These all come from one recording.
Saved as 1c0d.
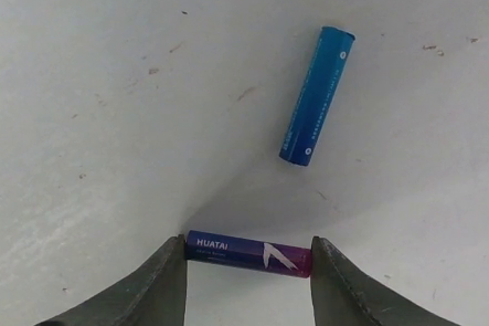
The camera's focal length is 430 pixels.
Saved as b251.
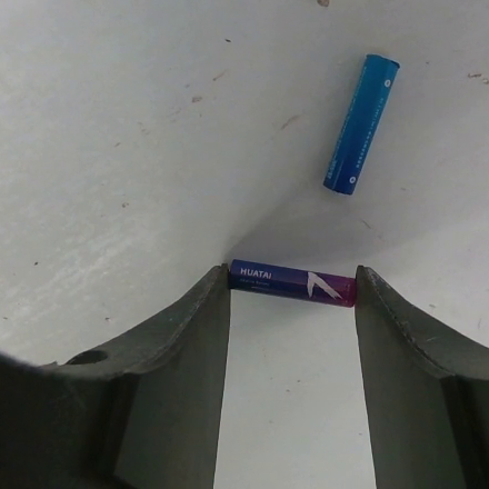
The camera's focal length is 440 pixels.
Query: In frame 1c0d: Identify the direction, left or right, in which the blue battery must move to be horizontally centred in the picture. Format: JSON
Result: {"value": "left"}
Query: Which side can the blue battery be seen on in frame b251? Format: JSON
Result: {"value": "right"}
